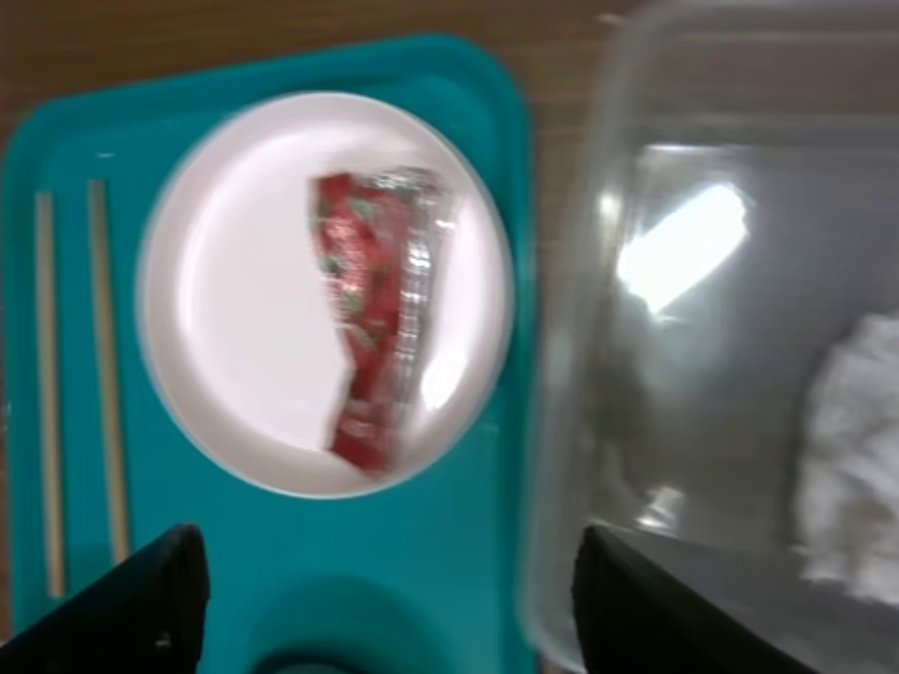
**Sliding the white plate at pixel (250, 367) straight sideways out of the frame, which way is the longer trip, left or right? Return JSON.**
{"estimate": "right"}

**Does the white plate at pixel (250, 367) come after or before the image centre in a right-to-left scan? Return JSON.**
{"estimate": "after"}

